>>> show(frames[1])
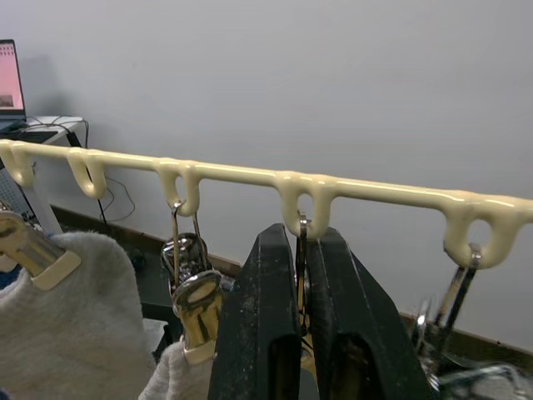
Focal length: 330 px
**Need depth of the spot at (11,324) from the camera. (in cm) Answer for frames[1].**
12.4 centimeters

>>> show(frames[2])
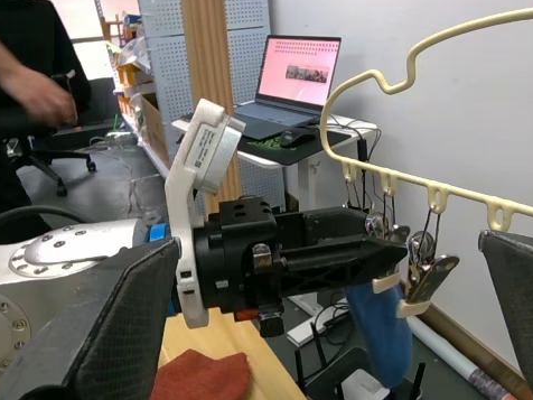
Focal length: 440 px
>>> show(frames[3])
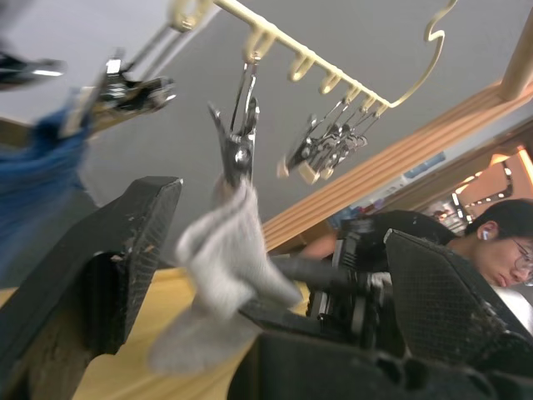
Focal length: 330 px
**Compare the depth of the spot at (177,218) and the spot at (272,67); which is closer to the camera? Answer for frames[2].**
the spot at (177,218)

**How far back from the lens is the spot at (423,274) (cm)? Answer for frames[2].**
22.1 centimeters

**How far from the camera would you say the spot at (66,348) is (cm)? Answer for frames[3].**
5.9 centimeters

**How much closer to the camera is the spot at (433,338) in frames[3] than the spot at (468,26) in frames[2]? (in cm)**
10.9 centimeters

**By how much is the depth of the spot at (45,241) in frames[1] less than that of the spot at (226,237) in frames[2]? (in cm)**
9.4 centimeters

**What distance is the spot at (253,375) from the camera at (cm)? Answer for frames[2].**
42.9 centimeters

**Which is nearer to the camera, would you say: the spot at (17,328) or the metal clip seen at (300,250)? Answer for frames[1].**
the metal clip seen at (300,250)

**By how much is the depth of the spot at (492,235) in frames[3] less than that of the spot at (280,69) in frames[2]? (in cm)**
69.1 centimeters

